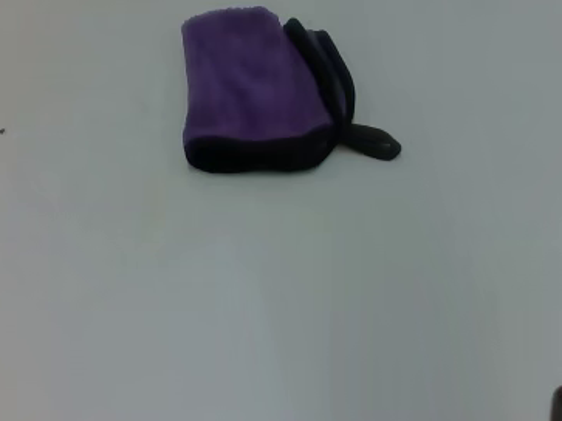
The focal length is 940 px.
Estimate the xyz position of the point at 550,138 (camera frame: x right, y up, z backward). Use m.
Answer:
(0.169, 0.045, -0.586)

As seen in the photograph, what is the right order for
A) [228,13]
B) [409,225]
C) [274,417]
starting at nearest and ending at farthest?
1. [274,417]
2. [409,225]
3. [228,13]

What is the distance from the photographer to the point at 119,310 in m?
0.527

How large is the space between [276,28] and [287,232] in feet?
0.478

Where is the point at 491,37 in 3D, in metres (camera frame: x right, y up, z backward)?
(0.142, 0.117, -0.631)

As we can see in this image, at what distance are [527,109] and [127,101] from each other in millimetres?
255

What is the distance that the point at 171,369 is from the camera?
1.666 feet

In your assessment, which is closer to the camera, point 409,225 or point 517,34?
point 409,225

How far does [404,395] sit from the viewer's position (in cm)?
49.8

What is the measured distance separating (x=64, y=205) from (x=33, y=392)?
11.6cm

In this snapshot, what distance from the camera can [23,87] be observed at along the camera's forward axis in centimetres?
61.1

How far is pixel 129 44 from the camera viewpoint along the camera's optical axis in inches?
24.81

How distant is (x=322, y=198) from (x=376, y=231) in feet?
0.127

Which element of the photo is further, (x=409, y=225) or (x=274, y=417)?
(x=409, y=225)

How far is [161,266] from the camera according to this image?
54.1 centimetres

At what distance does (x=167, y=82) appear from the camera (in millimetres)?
612

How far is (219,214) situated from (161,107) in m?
0.089

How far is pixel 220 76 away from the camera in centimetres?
59.7

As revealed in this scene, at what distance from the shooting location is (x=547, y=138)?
58.6 cm

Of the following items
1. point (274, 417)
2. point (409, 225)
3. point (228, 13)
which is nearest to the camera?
point (274, 417)

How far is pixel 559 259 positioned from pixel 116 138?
0.277m

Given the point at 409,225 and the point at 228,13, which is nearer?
the point at 409,225

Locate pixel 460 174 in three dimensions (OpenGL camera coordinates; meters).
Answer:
(0.110, 0.022, -0.573)
